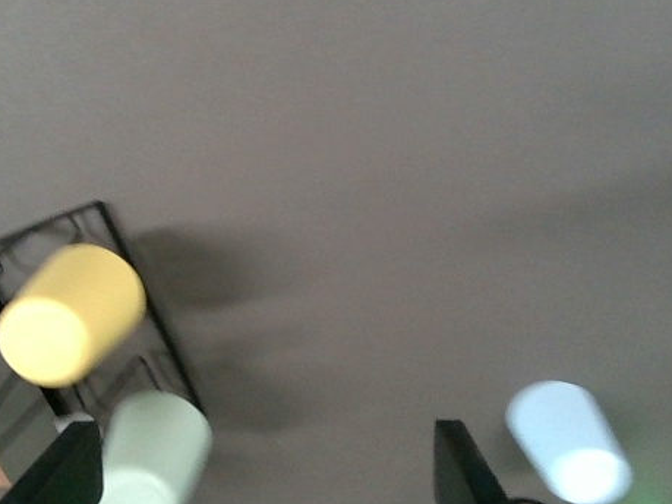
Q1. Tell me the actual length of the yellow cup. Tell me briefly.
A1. The overall length of the yellow cup works out to 10.4cm.

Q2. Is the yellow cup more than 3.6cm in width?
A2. Yes.

